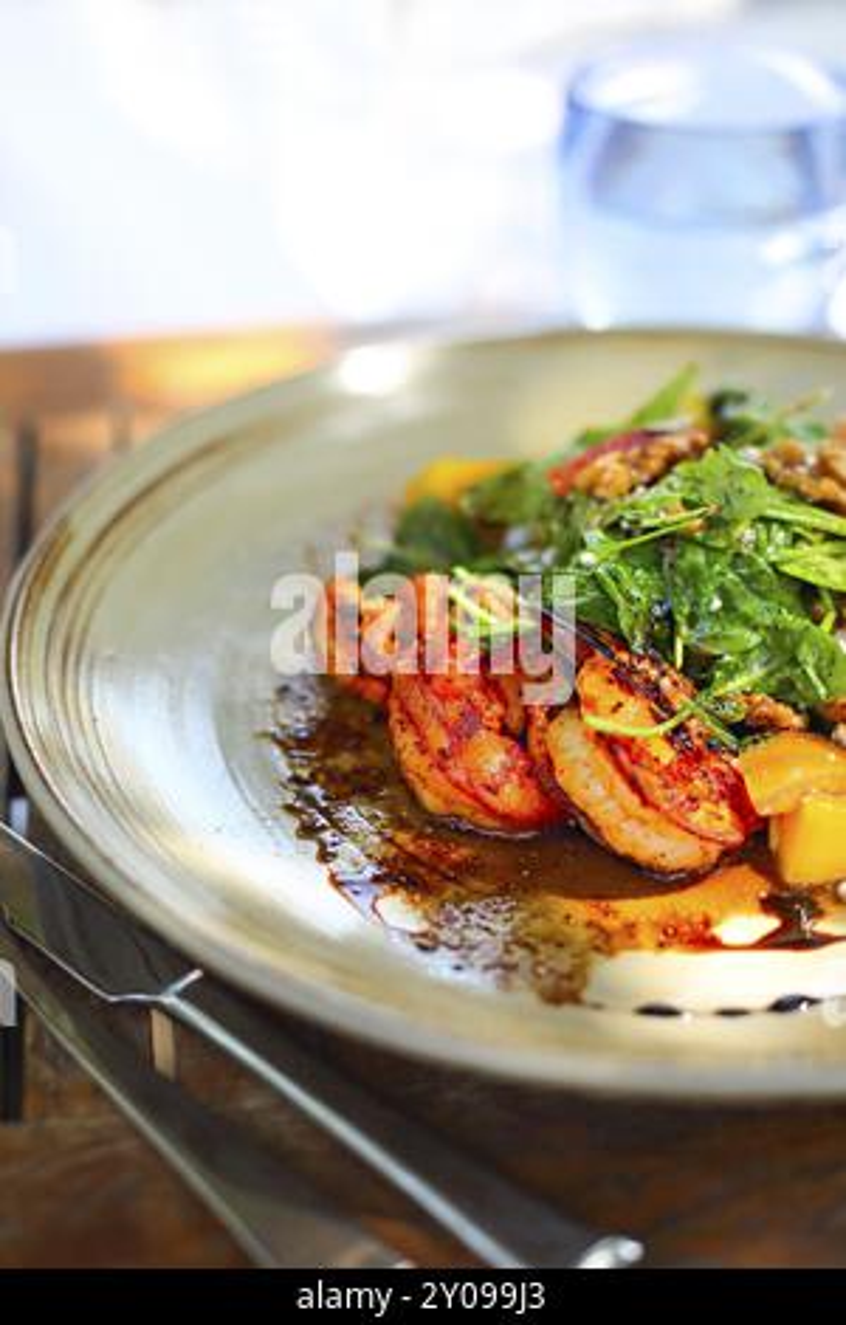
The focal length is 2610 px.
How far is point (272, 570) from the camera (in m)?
0.702
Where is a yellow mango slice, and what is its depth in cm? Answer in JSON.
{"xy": [452, 477], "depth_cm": 72.8}
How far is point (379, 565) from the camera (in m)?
0.705
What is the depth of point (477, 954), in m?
0.566
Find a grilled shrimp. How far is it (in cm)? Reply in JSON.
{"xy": [647, 771], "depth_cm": 59.5}
